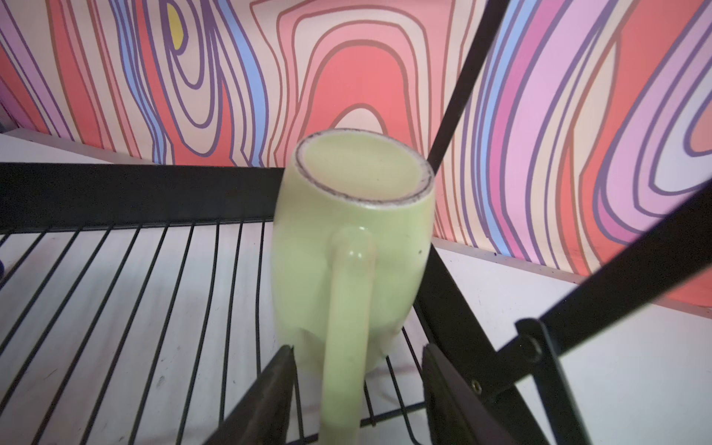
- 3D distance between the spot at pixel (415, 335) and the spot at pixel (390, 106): 19 cm
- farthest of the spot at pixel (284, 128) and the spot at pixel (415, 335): the spot at pixel (284, 128)
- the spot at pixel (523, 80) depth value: 21 cm
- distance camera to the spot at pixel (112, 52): 25 cm
